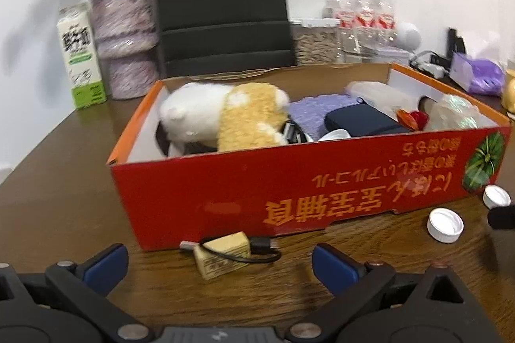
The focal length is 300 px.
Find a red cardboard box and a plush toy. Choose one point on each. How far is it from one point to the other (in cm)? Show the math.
Red cardboard box: at (294, 187), depth ≈ 17.1 cm
Plush toy: at (241, 116), depth ≈ 23.3 cm
Difference across the image ≈ 6.0 cm
Depth difference = 23.3 − 17.1 = 6.2 cm
Straight-line distance = √(difference across the image² + depth difference²) = √(6.0² + 6.2²) = 8.6 cm
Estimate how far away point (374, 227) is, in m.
0.189
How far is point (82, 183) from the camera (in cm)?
29.6
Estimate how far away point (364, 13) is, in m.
0.563
